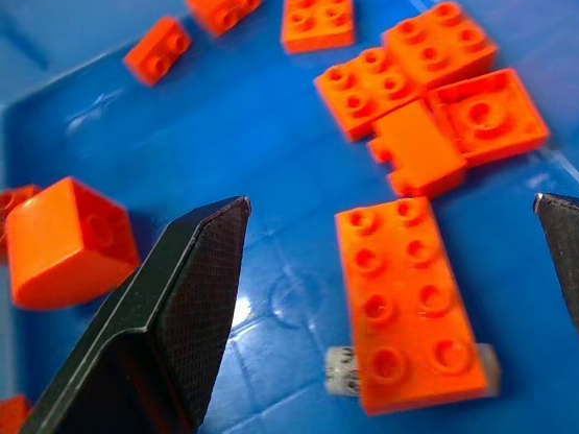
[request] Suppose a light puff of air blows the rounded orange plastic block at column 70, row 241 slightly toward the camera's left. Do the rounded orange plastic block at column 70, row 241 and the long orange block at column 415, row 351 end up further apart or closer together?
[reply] Further apart
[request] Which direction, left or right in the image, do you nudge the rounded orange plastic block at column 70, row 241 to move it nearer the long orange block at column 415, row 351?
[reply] Right
